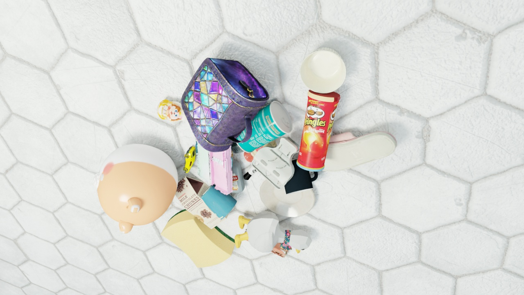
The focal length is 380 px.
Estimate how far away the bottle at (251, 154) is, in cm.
117.8
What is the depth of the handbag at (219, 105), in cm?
101.0
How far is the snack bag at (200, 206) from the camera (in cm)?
135.7
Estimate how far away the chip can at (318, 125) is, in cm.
103.3
